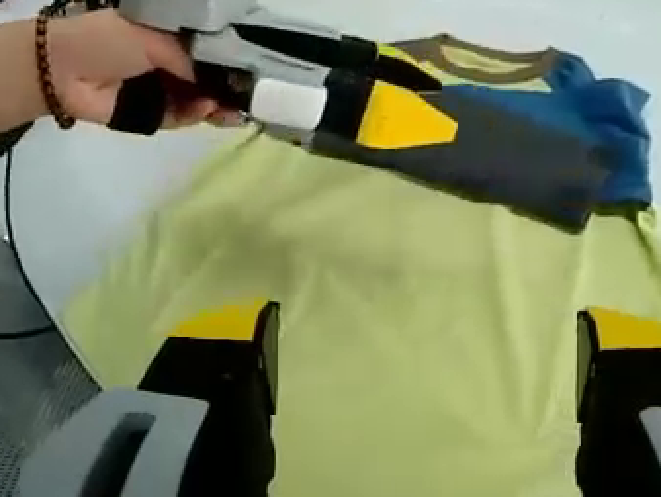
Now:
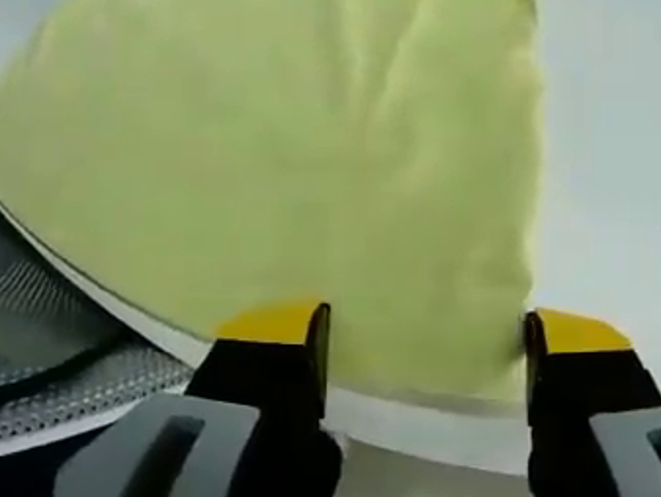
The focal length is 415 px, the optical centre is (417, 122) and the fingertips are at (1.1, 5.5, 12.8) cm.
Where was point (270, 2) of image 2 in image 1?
[432, 279]
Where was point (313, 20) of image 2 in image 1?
[480, 309]
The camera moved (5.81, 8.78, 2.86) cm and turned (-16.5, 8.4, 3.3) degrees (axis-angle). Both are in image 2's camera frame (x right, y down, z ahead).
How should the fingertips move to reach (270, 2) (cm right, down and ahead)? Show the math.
Match in image 1: (432, 279)
Lens distortion: too large to triangulate
Depth ≈ 21.2 cm
Right of the camera ≈ -8.1 cm
Down from the camera ≈ -6.6 cm
Offset = (right, down, depth) - fingertips = (-8.1, -6.6, 21.2) - (1.1, 5.5, 12.8) = (-9.2, -12.1, 8.4) cm
If I closed now, would that point be between the fingertips? no
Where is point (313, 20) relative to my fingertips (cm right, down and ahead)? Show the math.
Match in image 1: (480, 309)
Lens distortion: too large to triangulate
Depth ≈ 20.2 cm
Right of the camera ≈ -5.3 cm
Down from the camera ≈ -5.2 cm
Offset = (right, down, depth) - fingertips = (-5.3, -5.2, 20.2) - (1.1, 5.5, 12.8) = (-6.4, -10.7, 7.4) cm
If I closed now, would that point be between the fingertips? no
